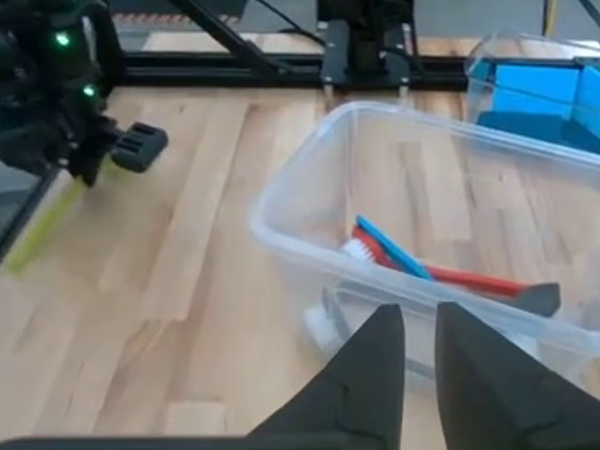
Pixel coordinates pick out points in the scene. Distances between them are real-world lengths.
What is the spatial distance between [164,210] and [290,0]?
295.6 centimetres

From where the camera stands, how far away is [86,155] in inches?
22.70

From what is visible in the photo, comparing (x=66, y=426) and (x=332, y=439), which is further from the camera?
(x=66, y=426)

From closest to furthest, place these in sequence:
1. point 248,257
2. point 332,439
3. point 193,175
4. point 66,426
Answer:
point 332,439
point 66,426
point 248,257
point 193,175

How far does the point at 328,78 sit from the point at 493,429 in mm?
724

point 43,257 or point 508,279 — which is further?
point 43,257

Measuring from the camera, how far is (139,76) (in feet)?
2.635

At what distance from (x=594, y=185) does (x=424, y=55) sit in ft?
1.572

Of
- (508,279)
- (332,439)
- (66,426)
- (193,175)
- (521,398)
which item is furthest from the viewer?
(193,175)

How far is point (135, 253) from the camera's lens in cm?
55.7

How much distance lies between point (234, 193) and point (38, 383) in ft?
0.875

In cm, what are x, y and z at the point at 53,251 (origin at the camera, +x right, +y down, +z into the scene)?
(-24.2, 2.7, 56.5)

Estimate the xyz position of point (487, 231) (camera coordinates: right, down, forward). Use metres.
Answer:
(0.199, 0.007, 0.544)

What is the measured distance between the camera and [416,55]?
778 mm

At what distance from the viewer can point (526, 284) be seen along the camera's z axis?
48.7cm

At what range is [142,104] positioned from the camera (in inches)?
30.25

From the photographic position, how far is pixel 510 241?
0.532 m

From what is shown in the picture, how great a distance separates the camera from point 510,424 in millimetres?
62

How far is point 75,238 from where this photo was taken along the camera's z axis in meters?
0.577

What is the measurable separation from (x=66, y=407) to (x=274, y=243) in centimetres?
23.0

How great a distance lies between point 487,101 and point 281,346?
0.431 m

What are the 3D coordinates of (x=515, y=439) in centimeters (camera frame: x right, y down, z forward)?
(2.6, 2.6, 6.0)

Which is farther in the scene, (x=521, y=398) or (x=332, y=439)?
(x=521, y=398)
